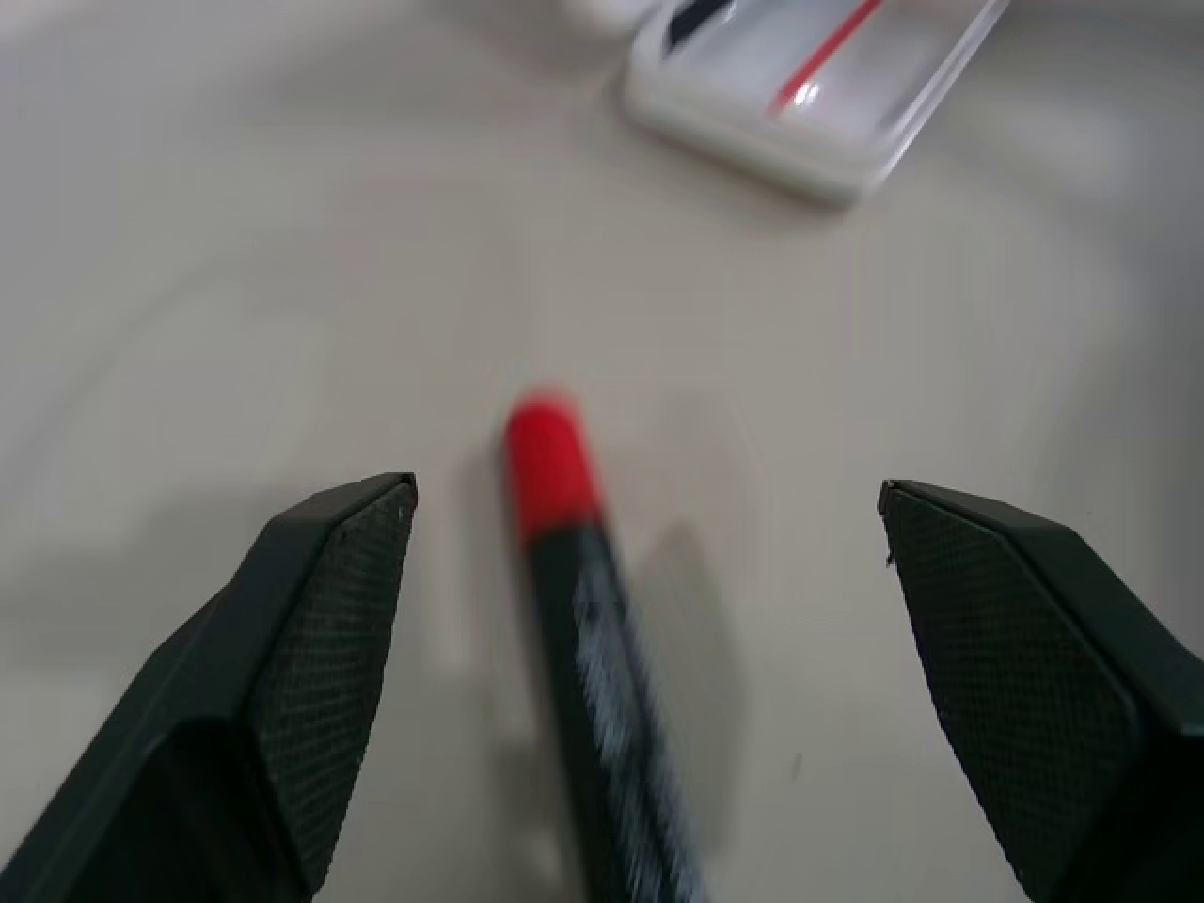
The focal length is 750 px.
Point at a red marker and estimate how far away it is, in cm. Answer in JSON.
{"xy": [633, 836], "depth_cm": 11.0}
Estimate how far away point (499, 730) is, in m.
0.13
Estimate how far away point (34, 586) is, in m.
0.13
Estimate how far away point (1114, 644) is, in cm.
6.1
